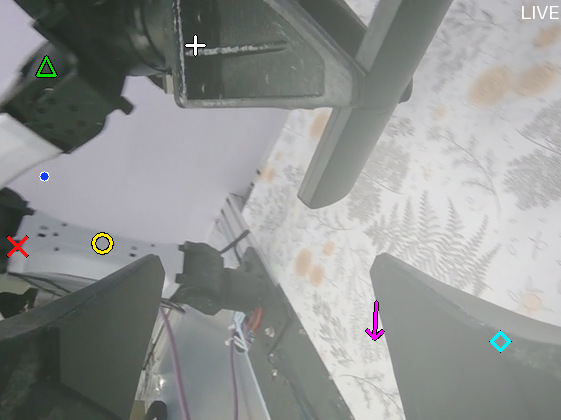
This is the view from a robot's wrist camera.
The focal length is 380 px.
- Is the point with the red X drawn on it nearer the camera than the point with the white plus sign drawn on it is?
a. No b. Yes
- a. No
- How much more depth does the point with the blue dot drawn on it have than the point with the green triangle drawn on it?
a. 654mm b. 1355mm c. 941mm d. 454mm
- d. 454mm
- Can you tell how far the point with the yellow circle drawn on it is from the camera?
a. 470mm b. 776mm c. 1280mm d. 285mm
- a. 470mm
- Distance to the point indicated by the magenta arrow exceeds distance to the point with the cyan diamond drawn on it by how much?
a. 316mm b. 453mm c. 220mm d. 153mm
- a. 316mm
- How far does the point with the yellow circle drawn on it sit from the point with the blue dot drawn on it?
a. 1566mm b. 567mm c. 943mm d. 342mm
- d. 342mm
